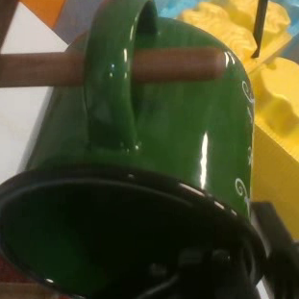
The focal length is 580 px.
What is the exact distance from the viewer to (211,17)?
0.903 m

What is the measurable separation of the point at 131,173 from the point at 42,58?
0.041m

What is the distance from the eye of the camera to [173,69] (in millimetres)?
155

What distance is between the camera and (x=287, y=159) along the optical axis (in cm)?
85.0

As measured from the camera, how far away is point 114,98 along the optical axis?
5.56 inches

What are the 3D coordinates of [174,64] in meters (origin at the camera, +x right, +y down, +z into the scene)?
(0.007, -0.023, 0.155)

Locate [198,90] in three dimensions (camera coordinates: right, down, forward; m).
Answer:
(0.014, -0.017, 0.170)

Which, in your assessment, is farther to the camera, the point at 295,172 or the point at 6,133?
the point at 295,172

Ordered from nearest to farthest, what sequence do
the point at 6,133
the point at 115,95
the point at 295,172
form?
the point at 115,95, the point at 6,133, the point at 295,172

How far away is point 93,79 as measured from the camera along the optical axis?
14.1 cm

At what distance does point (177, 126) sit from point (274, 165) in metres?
0.729

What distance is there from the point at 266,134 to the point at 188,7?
25.5cm

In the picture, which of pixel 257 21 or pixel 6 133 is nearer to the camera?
pixel 6 133

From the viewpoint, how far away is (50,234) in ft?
0.667

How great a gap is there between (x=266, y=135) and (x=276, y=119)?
2.8cm

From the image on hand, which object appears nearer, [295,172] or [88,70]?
[88,70]

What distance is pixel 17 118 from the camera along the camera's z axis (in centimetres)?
51.9

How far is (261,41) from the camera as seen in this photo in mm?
945

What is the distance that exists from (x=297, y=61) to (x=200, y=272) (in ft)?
7.037

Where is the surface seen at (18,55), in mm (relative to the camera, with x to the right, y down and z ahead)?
(-35, -25, 154)

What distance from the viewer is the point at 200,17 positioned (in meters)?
0.887

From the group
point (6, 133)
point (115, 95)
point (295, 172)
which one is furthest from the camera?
point (295, 172)

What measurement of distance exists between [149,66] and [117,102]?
0.062ft
